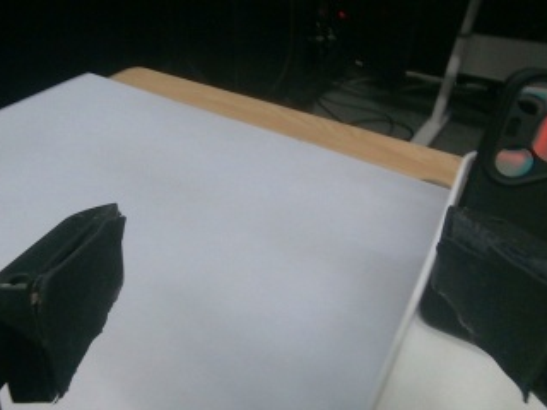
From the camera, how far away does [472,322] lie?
0.084m

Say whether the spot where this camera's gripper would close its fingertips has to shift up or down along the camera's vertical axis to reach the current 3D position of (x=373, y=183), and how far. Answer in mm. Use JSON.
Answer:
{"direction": "up", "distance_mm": 29}

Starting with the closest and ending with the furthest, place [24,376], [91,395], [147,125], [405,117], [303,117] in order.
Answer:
1. [24,376]
2. [91,395]
3. [147,125]
4. [303,117]
5. [405,117]

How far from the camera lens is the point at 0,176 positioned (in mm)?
373

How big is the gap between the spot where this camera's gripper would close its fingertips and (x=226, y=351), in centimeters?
15.7

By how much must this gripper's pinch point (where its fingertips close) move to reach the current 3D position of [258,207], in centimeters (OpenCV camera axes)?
(-1.3, -0.6, 23.5)

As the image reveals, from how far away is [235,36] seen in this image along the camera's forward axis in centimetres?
144.3

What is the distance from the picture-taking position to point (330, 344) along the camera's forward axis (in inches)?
9.74

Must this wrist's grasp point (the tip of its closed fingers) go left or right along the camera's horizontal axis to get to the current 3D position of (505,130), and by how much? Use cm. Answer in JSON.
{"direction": "right", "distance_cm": 13.2}

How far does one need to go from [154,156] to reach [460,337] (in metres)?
0.330

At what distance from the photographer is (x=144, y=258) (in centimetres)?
29.7

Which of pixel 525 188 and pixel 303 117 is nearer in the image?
pixel 525 188

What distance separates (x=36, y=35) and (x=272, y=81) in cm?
89.3

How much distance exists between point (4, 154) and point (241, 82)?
128.3 centimetres

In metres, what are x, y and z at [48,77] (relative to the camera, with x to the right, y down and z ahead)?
(-0.719, -0.409, 1.120)

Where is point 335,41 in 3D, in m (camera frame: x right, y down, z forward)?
(0.299, -0.794, 1.832)

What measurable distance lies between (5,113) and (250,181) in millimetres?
373

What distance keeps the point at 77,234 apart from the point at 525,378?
0.091 metres

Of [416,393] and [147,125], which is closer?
[416,393]

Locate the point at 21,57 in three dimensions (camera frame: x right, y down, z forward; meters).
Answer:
(-0.741, -0.436, 1.020)

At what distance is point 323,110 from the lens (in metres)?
1.826

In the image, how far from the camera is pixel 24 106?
492 millimetres

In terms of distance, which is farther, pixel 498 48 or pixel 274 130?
pixel 498 48

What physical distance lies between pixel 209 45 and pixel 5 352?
62.51 inches

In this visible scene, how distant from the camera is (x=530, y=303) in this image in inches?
2.78

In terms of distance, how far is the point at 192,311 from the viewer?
26.2 centimetres

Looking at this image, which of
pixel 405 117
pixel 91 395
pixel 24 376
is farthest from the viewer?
pixel 405 117
